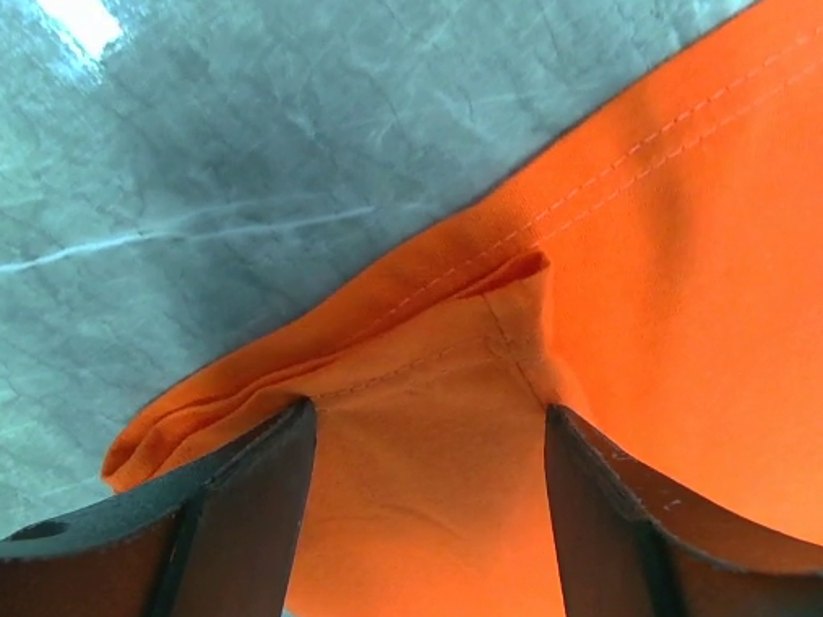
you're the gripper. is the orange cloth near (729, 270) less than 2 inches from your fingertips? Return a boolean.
False
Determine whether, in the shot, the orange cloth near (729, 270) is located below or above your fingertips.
Above
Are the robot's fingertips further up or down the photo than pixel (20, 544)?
Up
